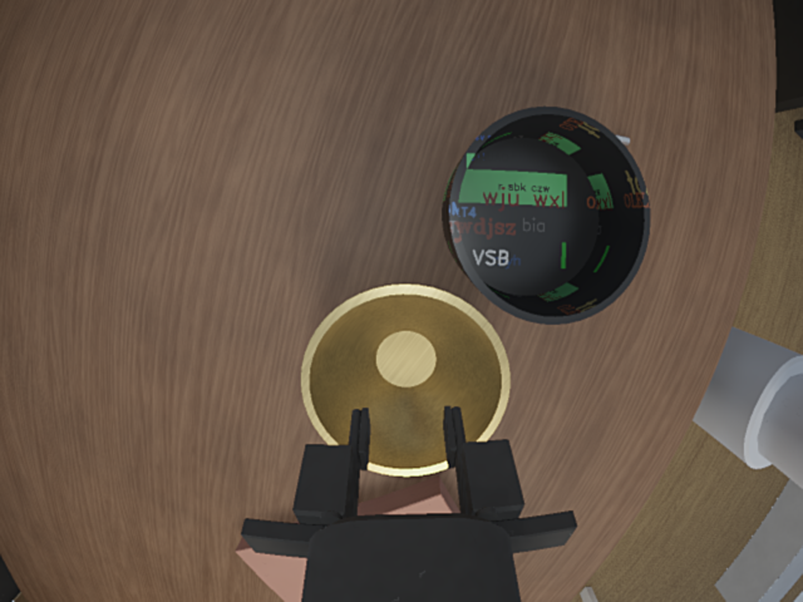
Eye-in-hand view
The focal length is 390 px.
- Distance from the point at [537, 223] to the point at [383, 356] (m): 0.096
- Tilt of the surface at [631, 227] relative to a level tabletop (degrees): 89
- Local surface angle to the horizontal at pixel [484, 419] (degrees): 69
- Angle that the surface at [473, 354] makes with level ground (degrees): 56
